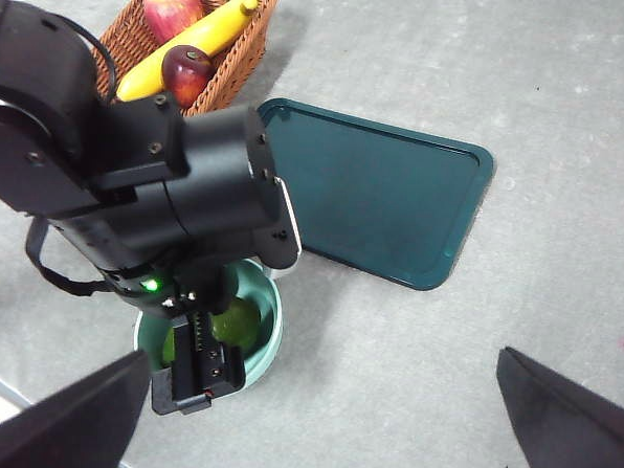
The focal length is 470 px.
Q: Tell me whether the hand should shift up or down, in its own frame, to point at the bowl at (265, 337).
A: down
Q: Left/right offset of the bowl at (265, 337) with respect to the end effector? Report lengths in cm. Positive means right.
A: -4.9
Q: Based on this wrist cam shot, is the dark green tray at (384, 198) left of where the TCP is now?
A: no
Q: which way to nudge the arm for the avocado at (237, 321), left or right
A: left
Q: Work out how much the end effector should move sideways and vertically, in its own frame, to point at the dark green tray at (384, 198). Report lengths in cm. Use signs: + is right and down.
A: (6.0, 4.7)
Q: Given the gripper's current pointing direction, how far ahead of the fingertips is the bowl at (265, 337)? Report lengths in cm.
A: 23.6
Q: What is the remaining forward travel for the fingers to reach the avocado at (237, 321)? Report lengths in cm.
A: 22.1
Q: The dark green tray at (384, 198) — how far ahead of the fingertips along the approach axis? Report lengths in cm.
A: 34.3
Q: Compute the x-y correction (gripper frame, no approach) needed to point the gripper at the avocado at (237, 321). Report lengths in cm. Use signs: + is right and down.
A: (-6.8, 11.5)
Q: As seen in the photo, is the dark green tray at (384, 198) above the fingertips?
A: yes
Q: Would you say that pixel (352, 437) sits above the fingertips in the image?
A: no
